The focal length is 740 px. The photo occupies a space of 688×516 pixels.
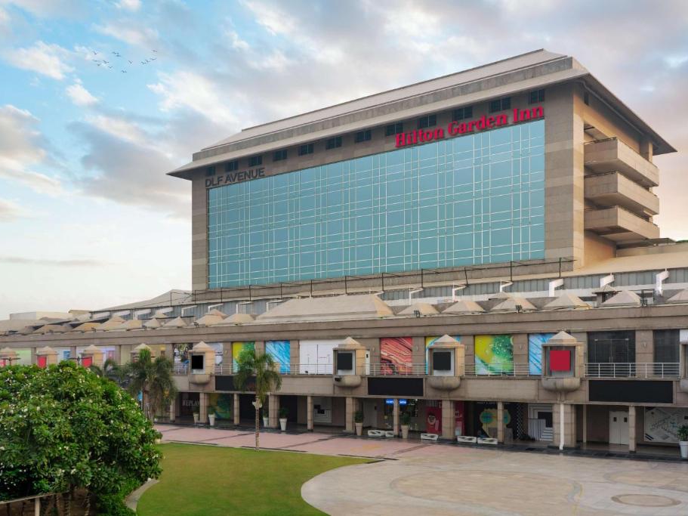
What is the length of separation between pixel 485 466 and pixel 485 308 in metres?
24.8

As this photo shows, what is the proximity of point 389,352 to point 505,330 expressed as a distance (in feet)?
41.6

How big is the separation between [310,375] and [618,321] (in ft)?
99.2

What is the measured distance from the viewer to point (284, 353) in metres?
79.7

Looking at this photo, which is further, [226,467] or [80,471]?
[226,467]

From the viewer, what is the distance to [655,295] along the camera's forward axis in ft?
238

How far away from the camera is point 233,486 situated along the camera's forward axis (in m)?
43.1

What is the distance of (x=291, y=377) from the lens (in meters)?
75.5

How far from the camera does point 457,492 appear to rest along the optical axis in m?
41.4

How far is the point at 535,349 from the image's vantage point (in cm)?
6305

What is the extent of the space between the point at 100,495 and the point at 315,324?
42.4 meters

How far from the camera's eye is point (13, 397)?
35984mm

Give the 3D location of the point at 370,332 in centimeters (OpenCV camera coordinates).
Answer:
(262, 741, 7329)

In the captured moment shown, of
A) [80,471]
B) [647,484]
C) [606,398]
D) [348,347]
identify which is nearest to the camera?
[80,471]

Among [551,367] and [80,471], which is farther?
[551,367]

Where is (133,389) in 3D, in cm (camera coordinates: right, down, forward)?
(-1969, 1229, 6942)

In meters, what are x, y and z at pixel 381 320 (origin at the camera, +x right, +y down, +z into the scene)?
(3.68, 6.11, 72.09)

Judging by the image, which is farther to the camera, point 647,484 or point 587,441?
point 587,441

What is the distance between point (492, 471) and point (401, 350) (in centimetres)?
2360

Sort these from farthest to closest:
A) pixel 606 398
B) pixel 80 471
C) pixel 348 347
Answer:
pixel 348 347 > pixel 606 398 > pixel 80 471

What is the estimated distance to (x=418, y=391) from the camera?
66505 millimetres

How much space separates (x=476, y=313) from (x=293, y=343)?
20.1 m

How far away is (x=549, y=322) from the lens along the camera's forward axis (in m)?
62.3
